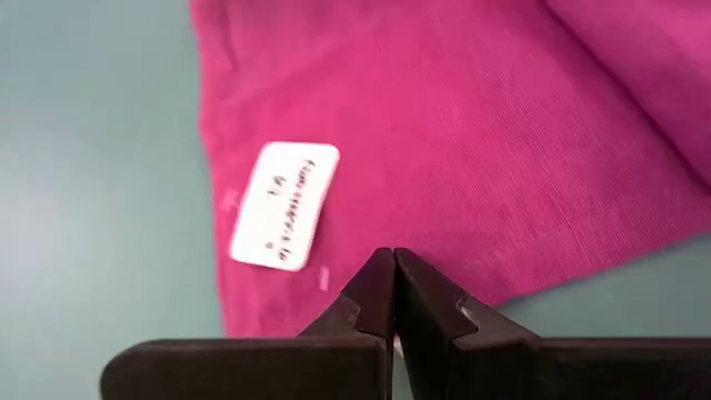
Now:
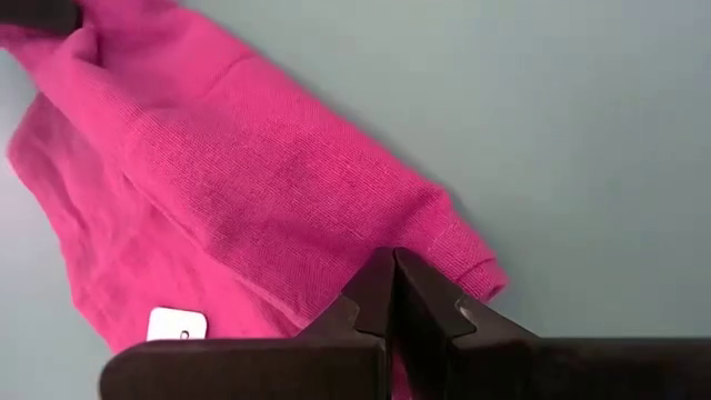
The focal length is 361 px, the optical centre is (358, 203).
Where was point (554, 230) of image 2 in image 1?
out of view
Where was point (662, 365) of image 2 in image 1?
on the gripper
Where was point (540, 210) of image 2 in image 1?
out of view
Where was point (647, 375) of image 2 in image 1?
on the gripper
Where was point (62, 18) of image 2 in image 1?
out of view
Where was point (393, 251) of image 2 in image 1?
on the gripper
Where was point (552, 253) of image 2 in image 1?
out of view
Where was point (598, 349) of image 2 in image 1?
on the gripper
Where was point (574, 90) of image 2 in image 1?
out of view
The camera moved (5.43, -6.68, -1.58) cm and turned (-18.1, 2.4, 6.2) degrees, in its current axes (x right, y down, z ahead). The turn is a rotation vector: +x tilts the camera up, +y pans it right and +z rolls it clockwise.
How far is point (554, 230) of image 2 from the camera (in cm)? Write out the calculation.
Match in image 1: out of view, so can't triangulate
Depth ~ 9.8 cm
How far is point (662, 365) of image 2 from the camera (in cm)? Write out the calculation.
Match in image 1: it moves with the camera, so can't triangulate
Depth ~ 3.6 cm
